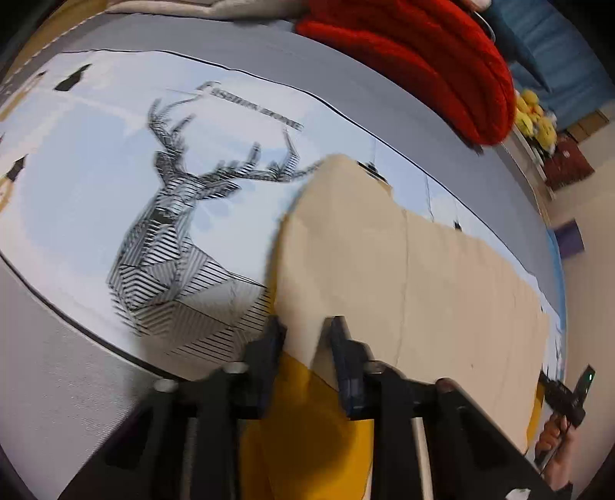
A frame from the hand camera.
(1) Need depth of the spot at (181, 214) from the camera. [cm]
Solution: 15.0
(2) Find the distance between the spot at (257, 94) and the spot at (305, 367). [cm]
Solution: 26.9
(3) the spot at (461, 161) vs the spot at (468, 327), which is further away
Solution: spot at (461, 161)
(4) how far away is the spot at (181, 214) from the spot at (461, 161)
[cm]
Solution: 49.7
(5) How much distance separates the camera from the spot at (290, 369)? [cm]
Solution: 11.5
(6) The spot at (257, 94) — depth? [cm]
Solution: 21.3
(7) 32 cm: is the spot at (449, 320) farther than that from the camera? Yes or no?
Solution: no
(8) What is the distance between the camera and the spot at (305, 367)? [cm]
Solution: 11.6
